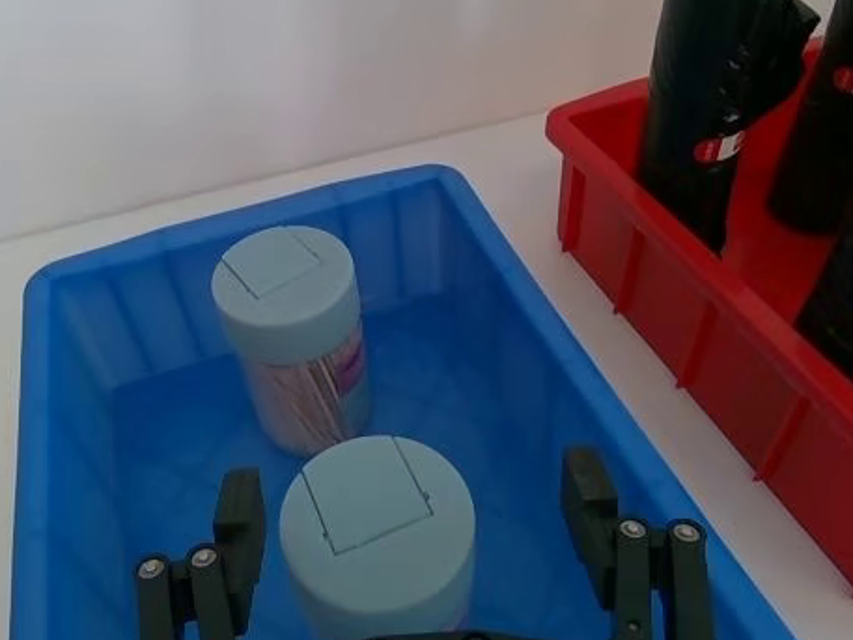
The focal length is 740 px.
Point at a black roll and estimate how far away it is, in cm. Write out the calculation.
Location: (734, 30)
Edge pixels: (652, 63), (779, 100)
Span in pixels = sqrt((779 - 652)^2 + (100 - 63)^2) = 132 px
Real span: about 4.7 cm
Depth = focal length * real span / span in pixels = 740 * 4.7 / 132 = 26.3 cm
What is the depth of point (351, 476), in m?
0.185
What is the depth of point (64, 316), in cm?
27.9
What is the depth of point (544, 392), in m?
0.248
